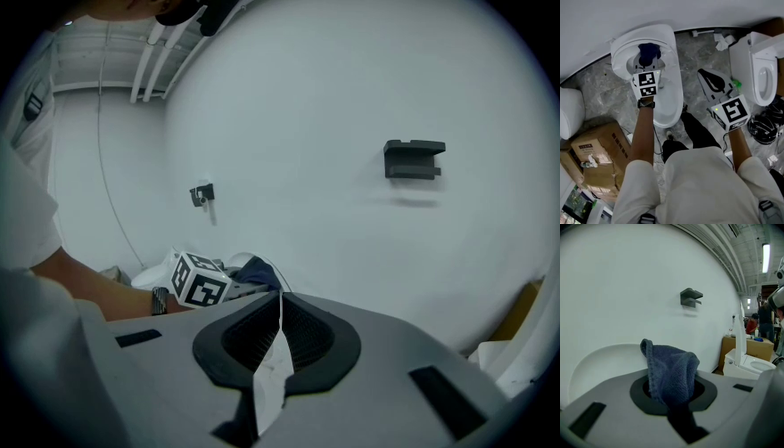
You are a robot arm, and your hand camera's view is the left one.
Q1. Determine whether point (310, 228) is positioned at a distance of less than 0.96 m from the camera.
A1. yep

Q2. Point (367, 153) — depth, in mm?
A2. From the viewpoint of this photo, point (367, 153) is 365 mm away.

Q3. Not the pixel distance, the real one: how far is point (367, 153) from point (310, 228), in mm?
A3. Going straight from point (367, 153) to point (310, 228) covers 350 mm.

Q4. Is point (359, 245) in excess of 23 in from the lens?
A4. nope

